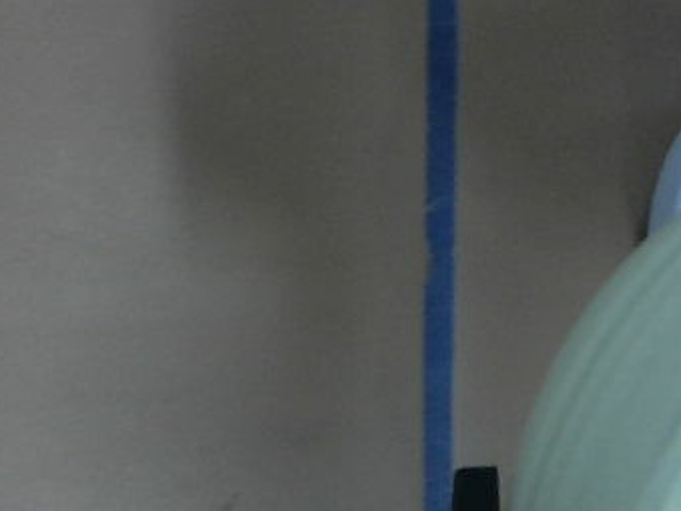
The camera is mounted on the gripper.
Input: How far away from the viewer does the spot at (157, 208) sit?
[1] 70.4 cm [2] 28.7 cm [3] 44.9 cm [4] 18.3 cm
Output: [2]
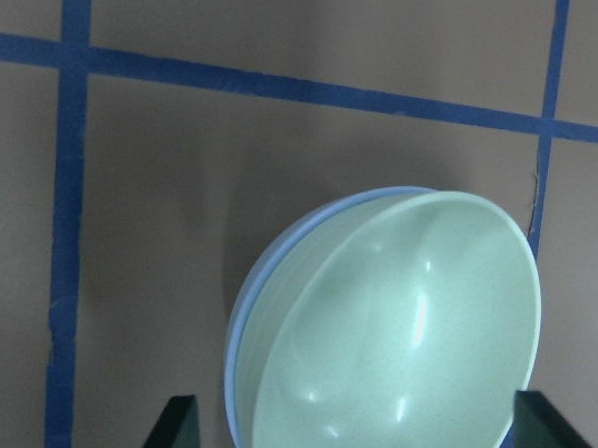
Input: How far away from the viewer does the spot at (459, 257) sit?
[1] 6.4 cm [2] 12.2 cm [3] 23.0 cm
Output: [3]
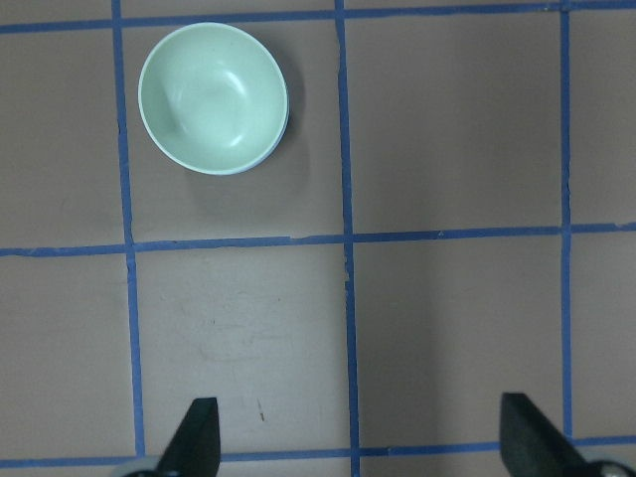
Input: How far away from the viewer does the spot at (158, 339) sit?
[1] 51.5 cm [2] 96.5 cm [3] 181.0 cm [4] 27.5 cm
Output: [1]
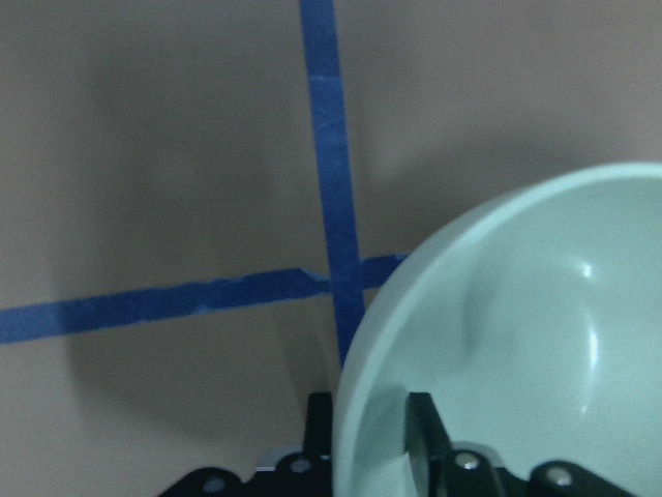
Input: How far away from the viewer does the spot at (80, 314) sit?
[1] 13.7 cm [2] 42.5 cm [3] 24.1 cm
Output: [1]
